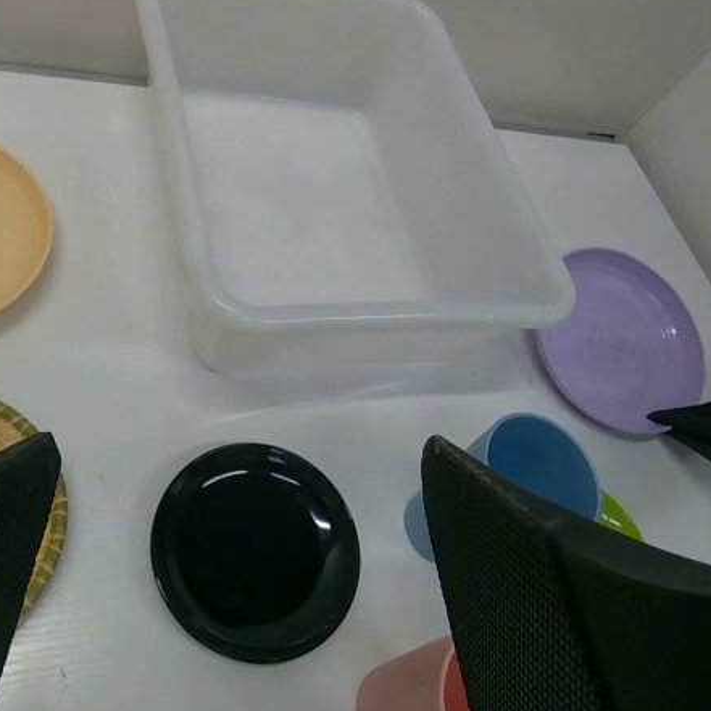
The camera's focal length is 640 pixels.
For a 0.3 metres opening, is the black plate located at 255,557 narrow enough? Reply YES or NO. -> YES
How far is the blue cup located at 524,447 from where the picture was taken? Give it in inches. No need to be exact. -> 17 inches
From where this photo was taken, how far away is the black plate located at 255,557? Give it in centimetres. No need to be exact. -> 44 centimetres
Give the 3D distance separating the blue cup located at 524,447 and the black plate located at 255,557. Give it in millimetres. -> 200 millimetres
